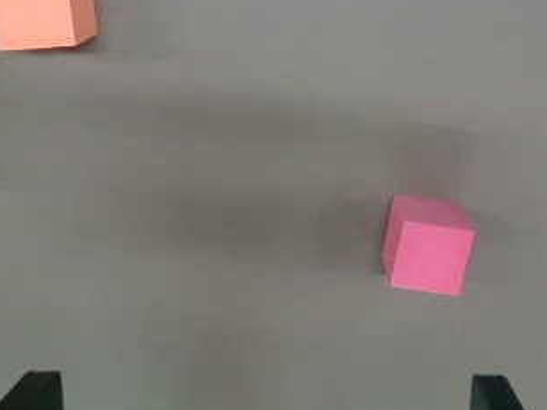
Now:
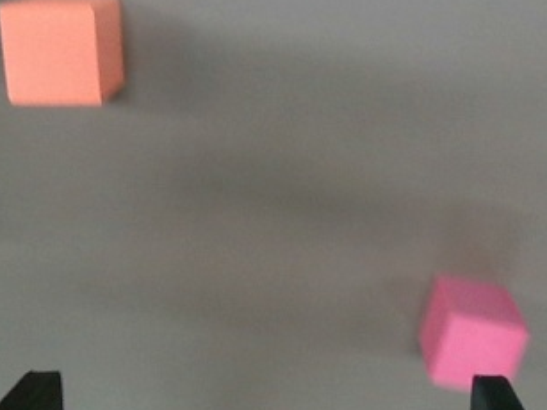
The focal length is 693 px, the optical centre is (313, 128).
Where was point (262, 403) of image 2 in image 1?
[245, 330]
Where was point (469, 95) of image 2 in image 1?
[405, 25]
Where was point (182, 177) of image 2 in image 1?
[155, 118]
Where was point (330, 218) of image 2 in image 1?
[291, 148]
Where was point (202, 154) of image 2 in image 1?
[171, 96]
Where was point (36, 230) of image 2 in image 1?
[27, 178]
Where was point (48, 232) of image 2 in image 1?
[39, 179]
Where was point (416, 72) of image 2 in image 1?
[356, 7]
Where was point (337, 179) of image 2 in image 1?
[294, 110]
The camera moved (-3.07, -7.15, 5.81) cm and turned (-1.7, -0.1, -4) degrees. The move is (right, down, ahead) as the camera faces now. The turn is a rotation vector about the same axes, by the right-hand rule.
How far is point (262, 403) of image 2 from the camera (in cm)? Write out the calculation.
Match in image 1: (245, 330)
Lens distortion: small
Corrected for the turn = (245, 330) rotated by (1.7, 0.1, 4) degrees = (234, 303)
Shift in y = 303 - 403 = -100 px
Pixels from centre = 303 - 128 = 175 px
Depth = (focal length * move down - pixels from centre * move ahead) / shift = (693 * (-7.15) - 175 * 5.81) / (-100) = (-4954.95 - 1016.75) / (-100) = -5971.7 / (-100) = 59.7 cm
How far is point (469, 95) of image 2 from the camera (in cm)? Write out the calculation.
Match in image 1: (405, 25)
Lens distortion: small
Corrected for the turn = (405, 25) rotated by (1.7, 0.1, 4) degrees = (414, 11)
Shift in y = 11 - 95 = -84 px
Pixels from centre = 11 - 128 = -117 px
Depth = (focal length * move down - pixels from centre * move ahead) / shift = (693 * (-7.15) - (-117) * 5.81) / (-84) = (-4954.95 - (-679.77)) / (-84) = -4275.18 / (-84) = 50.9 cm
